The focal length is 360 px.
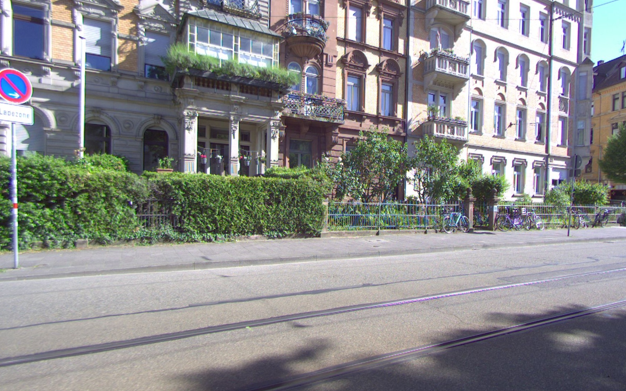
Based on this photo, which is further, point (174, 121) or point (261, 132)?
point (261, 132)

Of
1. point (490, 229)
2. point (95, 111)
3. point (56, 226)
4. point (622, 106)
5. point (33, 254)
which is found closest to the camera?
point (33, 254)

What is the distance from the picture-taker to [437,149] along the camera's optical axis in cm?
1531

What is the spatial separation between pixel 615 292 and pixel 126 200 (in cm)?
1075

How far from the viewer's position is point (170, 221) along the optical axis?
403 inches

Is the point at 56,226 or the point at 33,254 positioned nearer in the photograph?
the point at 33,254

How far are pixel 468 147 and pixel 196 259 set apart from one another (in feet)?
70.7

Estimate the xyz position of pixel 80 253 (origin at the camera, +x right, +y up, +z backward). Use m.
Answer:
(-5.47, -1.31, -8.41)

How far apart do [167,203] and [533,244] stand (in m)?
12.6

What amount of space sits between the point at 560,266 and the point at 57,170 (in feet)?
40.0

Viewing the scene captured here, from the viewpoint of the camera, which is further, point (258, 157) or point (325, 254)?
point (258, 157)

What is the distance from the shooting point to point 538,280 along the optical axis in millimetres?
6664

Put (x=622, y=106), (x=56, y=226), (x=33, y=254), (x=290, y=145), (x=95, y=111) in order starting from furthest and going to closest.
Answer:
(x=622, y=106)
(x=290, y=145)
(x=95, y=111)
(x=56, y=226)
(x=33, y=254)

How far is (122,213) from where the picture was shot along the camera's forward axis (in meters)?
9.48

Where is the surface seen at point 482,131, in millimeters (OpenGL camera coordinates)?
(11943, 4324, -24979)

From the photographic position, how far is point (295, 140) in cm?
1880

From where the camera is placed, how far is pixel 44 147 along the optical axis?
13.5 m

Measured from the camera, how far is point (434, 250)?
1098 centimetres

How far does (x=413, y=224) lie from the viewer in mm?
14286

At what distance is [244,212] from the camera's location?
10.9 meters

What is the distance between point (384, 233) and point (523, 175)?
770 inches

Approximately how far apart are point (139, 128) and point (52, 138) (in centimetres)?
304

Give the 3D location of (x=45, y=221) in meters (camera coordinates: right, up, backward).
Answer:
(-6.45, -0.60, -8.62)
